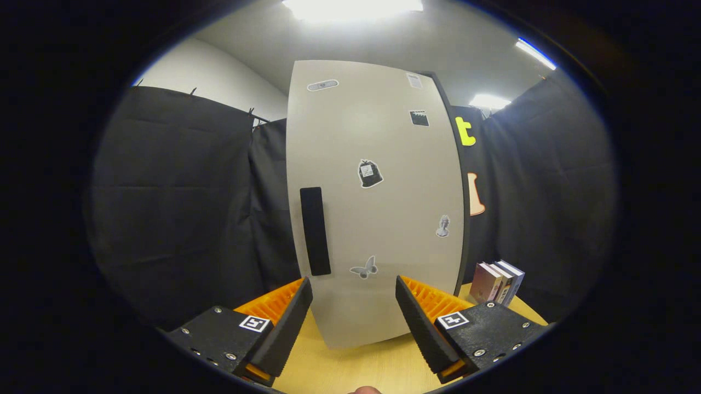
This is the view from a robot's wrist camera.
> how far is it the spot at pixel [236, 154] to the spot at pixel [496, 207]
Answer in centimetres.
168.6
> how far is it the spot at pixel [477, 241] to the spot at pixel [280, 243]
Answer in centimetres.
116.6
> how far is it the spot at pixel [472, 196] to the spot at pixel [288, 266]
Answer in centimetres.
117.5
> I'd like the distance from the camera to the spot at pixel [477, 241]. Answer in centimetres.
90.7
